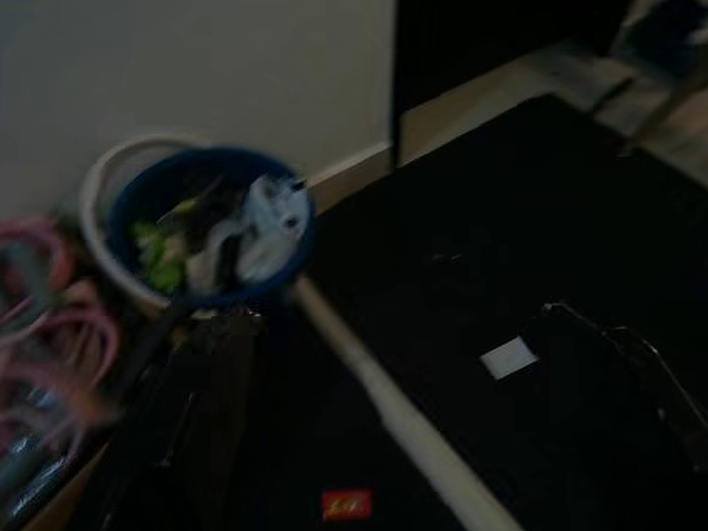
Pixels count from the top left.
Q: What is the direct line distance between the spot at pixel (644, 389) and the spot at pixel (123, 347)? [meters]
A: 0.605 m
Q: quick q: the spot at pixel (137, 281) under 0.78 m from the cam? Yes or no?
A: Yes
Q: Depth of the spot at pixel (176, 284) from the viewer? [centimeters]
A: About 66.2 cm.
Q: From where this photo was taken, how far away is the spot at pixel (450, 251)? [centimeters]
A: Roughly 103.8 cm from the viewpoint.
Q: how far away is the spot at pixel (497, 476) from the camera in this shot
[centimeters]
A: 78.6 cm, roughly.
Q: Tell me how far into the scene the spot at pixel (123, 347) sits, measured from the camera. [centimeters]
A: Somewhere near 58.9 cm.
